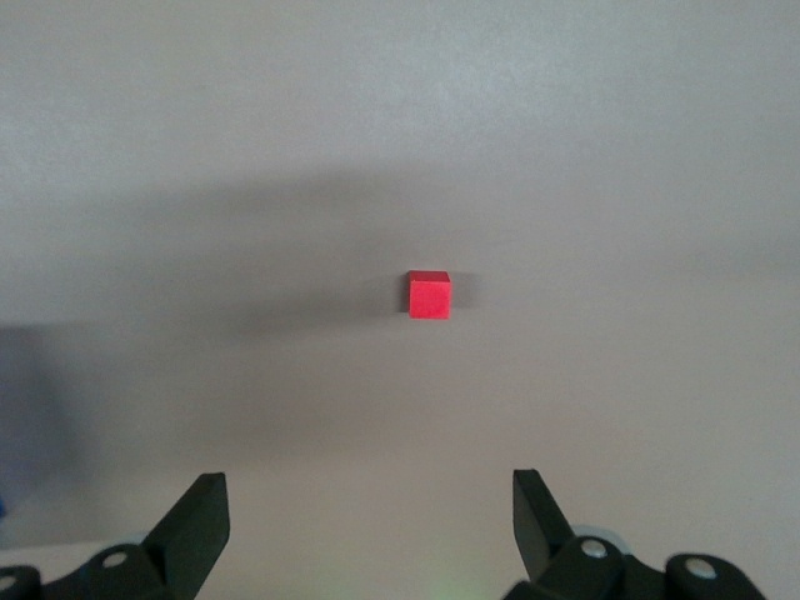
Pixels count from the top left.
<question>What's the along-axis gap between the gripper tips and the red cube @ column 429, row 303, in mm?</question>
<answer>269 mm</answer>
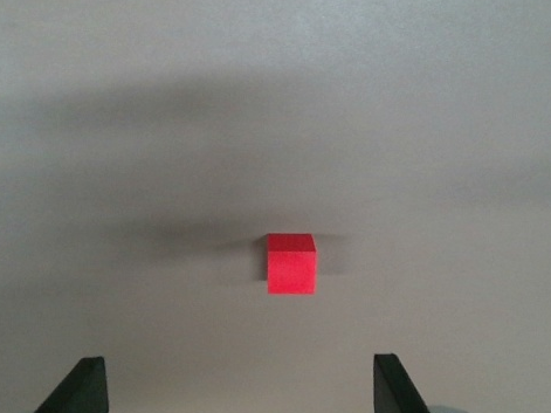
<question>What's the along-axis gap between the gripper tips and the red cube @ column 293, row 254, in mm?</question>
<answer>167 mm</answer>
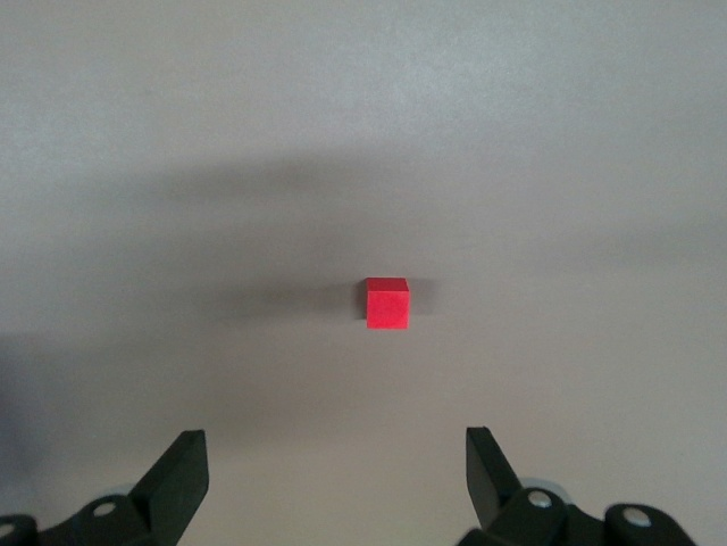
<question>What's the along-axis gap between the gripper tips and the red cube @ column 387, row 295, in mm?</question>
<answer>210 mm</answer>
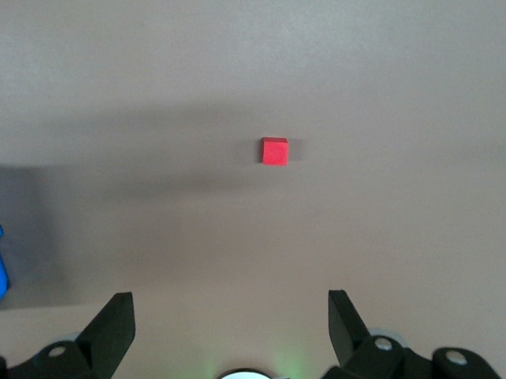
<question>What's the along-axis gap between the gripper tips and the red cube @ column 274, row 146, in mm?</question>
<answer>329 mm</answer>
